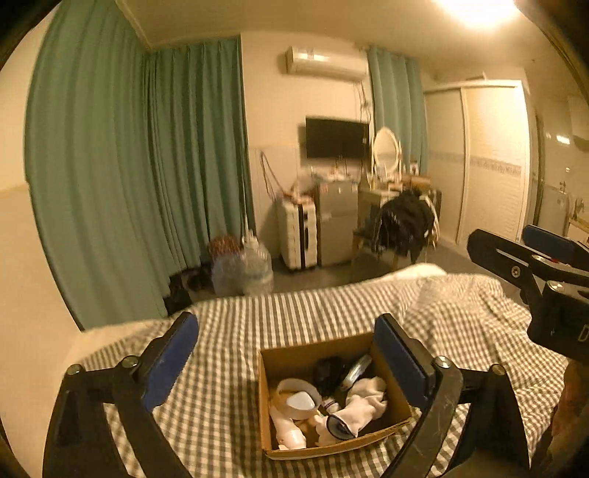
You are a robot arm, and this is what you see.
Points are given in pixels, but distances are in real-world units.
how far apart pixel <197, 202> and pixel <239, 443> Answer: Roughly 85.3in in a straight line.
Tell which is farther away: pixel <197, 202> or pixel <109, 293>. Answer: Farther: pixel <197, 202>
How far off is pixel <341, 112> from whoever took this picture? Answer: I'd say 80.1in.
